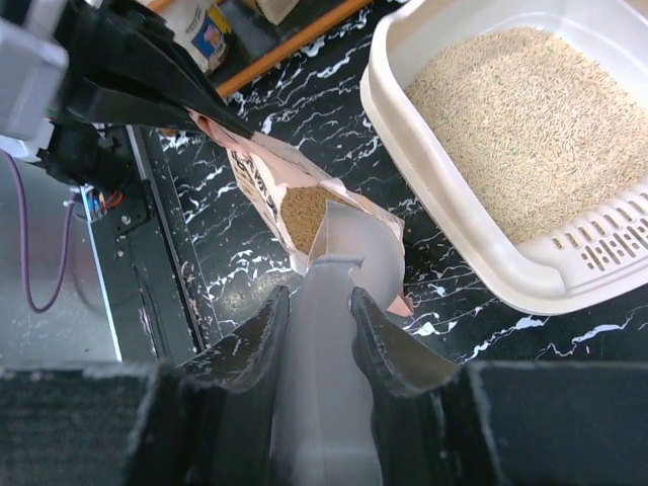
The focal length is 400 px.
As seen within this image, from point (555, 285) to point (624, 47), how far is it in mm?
291

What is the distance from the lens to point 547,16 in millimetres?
483

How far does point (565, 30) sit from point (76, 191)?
76.9 cm

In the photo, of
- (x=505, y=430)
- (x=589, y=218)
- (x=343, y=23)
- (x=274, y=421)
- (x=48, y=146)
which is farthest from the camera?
(x=343, y=23)

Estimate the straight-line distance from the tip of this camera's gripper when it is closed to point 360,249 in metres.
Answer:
0.044

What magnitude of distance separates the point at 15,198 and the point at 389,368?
0.879 m

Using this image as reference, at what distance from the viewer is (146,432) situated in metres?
0.035

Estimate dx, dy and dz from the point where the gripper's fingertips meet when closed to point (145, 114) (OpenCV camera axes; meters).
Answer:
(-0.106, -0.098, 0.084)

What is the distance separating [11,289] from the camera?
67.7 centimetres

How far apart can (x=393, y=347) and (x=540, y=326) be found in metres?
0.412

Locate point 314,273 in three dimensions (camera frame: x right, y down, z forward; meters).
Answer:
(-0.005, 0.011, 0.158)

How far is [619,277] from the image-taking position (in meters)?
0.336

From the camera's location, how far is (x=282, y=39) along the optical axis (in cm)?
59.5

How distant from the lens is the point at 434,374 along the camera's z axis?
0.072 meters

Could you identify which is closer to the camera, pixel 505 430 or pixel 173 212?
pixel 505 430

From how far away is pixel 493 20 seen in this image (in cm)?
49.6

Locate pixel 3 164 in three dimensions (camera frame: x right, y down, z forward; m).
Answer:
(-0.619, -0.158, 0.748)

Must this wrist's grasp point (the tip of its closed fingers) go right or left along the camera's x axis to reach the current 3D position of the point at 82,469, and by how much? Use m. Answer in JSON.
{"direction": "left", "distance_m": 0.017}

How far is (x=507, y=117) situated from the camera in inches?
17.86

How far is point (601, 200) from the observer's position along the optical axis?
1.412 feet

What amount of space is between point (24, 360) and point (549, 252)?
0.767 m

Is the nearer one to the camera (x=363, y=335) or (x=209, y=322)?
(x=363, y=335)

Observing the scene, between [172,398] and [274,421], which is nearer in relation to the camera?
[172,398]

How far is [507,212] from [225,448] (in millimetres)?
461

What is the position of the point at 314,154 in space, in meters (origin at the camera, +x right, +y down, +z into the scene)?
(-0.019, -0.131, 0.560)

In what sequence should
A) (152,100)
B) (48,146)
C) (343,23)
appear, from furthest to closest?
(343,23), (48,146), (152,100)

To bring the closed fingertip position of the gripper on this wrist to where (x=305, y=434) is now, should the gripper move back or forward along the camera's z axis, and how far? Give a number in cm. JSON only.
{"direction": "back", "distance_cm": 5.8}
